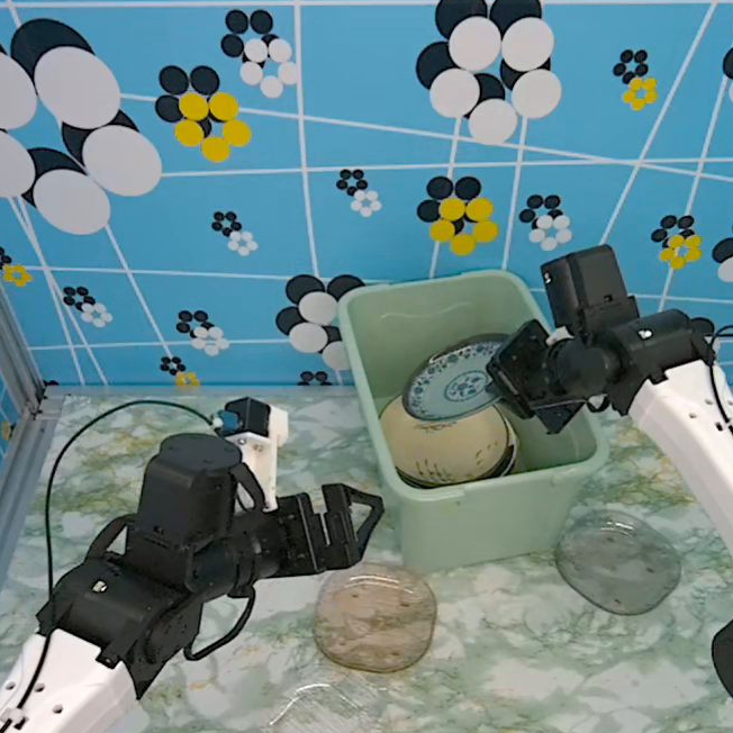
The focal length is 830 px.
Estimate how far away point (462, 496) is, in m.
0.877
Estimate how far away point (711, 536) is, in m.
1.065
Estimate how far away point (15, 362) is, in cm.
119.8
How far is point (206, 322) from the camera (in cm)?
118.2
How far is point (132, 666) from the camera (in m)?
0.508
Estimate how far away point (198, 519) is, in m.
0.560
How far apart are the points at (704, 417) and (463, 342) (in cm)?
40.3
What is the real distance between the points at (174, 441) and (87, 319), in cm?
68.2
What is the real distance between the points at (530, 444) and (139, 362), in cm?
58.3
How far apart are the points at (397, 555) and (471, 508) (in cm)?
17.8
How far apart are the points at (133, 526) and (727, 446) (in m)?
0.423
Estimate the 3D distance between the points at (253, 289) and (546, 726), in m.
0.675
